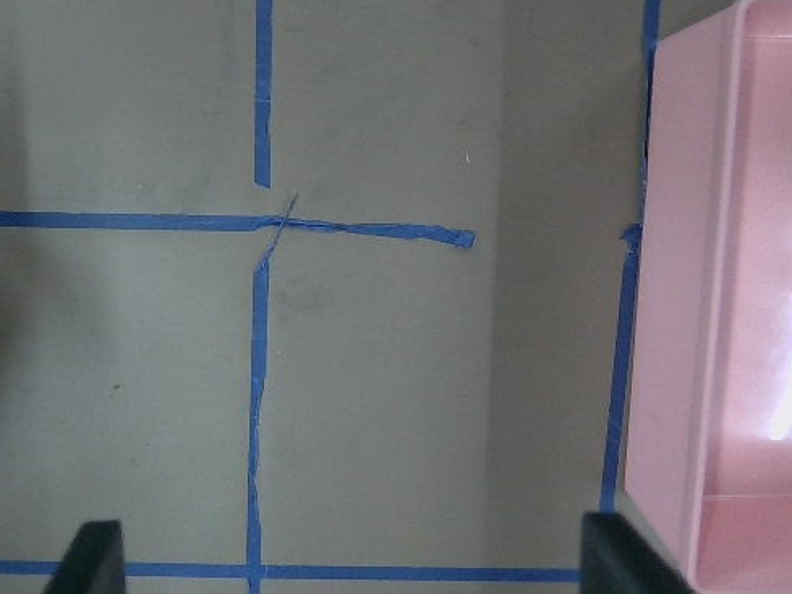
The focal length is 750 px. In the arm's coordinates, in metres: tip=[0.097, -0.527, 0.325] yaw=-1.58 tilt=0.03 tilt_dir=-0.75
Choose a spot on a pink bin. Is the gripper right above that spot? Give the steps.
Pink bin: at (729, 135)
Where the gripper would land: (306, 310)
Gap right in the picture ≈ 0.208 m
Gap up in the picture ≈ 0.099 m
Picture right, in the arm's axes = (cos(yaw), sin(yaw)) = (cos(-1.58), sin(-1.58)) = (-0.009, -1.000)
Picture up, in the arm's axes = (-sin(yaw), cos(yaw)) = (1.000, -0.009)
Move = gap right × picture right + gap up × picture up = 0.208 × (-0.009, -1.000) + 0.099 × (1.000, -0.009) = (0.097, -0.209) m
New position = tip + move = (0.097, -0.527) + (0.097, -0.209) = (0.194, -0.736) m
Length of the move = √(0.097² + (-0.209)²) = 0.230 m
Lined up (within 0.02 m)? 0.230 ≥ 0.02, so no
